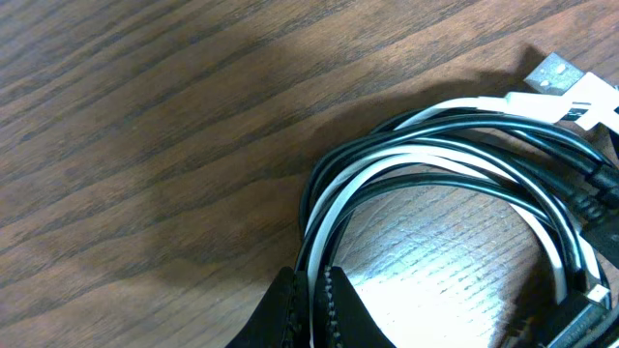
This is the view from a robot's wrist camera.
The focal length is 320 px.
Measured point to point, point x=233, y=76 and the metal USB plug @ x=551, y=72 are 0.109 meters apart.
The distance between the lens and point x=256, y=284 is 0.117 meters.
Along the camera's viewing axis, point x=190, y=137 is 0.113 meters out.
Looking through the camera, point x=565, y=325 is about 0.101 meters away.
